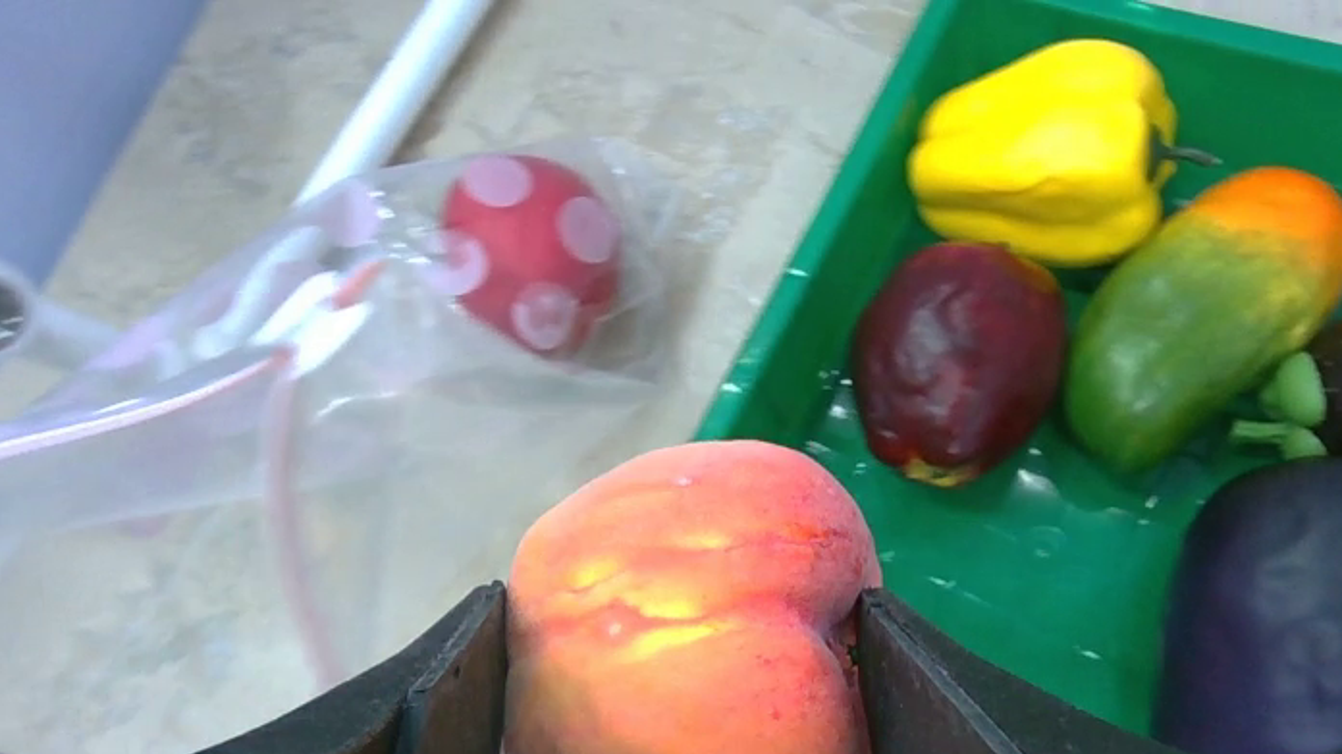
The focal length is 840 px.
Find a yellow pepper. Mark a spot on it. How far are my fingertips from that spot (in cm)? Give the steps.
Where the fingertips would meet: pixel (691, 622), depth ≈ 14.8 cm
Yellow pepper: pixel (1042, 162), depth ≈ 28.6 cm
Forward = object depth − fingertip depth = 28.6 − 14.8 = 13.8 cm
Right of the fingertips ≈ 11.9 cm
Down from the fingertips ≈ -13.3 cm
Total distance = √(forward² + right² + down²) = √(13.8² + 11.9² + (-13.3)²) = 22.6 cm
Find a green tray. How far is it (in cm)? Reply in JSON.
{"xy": [1030, 558], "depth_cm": 31.4}
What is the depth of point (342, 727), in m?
0.085
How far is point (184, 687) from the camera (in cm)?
39.1
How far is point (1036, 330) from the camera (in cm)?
27.4
